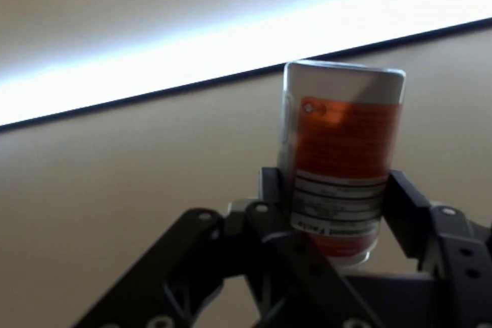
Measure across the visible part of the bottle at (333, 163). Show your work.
Actual size ≈ 4.3 cm
Opposite edges: (279, 157), (389, 170)
Size in pixels = sqrt((389 - 279)^2 + (170 - 157)^2) = 111 px
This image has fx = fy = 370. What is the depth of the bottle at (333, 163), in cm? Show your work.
Depth = focal length * actual size / size in pixels = 370 * 4.3 / 111 = 14.3 cm
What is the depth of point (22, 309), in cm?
59.9
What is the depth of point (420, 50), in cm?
52.1
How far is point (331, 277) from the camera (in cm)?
8.5
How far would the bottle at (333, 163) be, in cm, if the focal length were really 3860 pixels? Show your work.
Depth = focal length * actual size / size in pixels = 3860 * 4.3 / 111 = 149.5 cm
